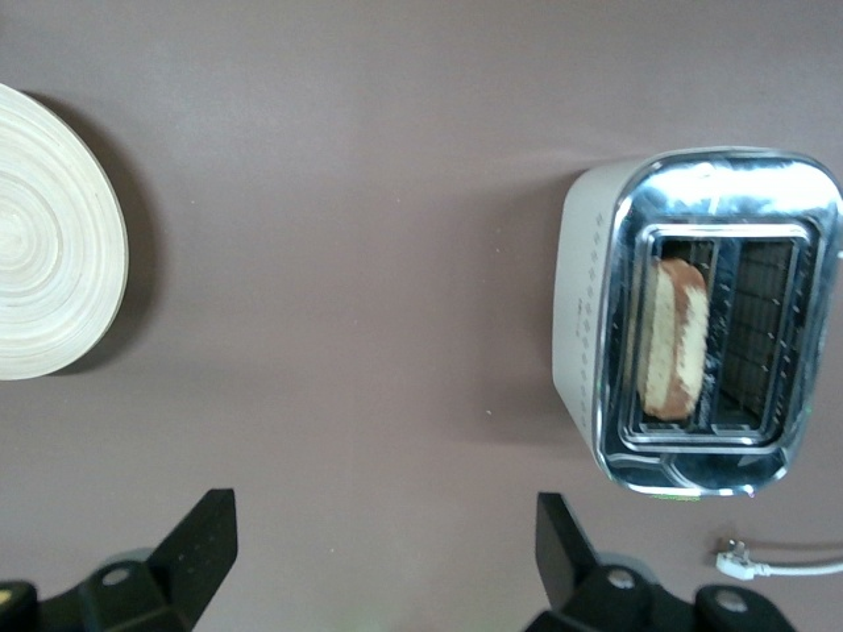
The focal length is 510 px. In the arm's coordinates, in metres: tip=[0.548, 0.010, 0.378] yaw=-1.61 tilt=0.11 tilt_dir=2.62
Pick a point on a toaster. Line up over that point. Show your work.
Toaster: pixel (751, 216)
Where the gripper would land: (429, 298)
Gap right in the picture ≈ 0.216 m
Gap up in the picture ≈ 0.086 m
Picture right, in the arm's axes = (cos(yaw), sin(yaw)) = (cos(-1.61), sin(-1.61)) = (-0.039, -0.999)
Picture up, in the arm's axes = (-sin(yaw), cos(yaw)) = (0.999, -0.039)
Move = gap right × picture right + gap up × picture up = 0.216 × (-0.039, -0.999) + 0.086 × (0.999, -0.039) = (0.077, -0.219) m
New position = tip + move = (0.548, 0.010) + (0.077, -0.219) = (0.625, -0.209) m
Distance to move = √(0.077² + (-0.219)²) = 0.232 m
Already lined up (within 0.02 m)? 0.232 ≥ 0.02, so no
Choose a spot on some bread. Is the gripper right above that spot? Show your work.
Bread: pixel (672, 368)
Where the gripper would land: (429, 298)
Gap right in the picture ≈ 0.174 m
Gap up in the picture ≈ -0.017 m
Picture right, in the arm's axes = (cos(yaw), sin(yaw)) = (cos(-1.61), sin(-1.61)) = (-0.039, -0.999)
Picture up, in the arm's axes = (-sin(yaw), cos(yaw)) = (0.999, -0.039)
Move = gap right × picture right + gap up × picture up = 0.174 × (-0.039, -0.999) + (-0.017) × (0.999, -0.039) = (-0.024, -0.173) m
New position = tip + move = (0.548, 0.010) + (-0.024, -0.173) = (0.524, -0.163) m
Distance to move = √((-0.024)² + (-0.173)²) = 0.175 m
Lined up (within 0.02 m)? 0.175 ≥ 0.02, so no
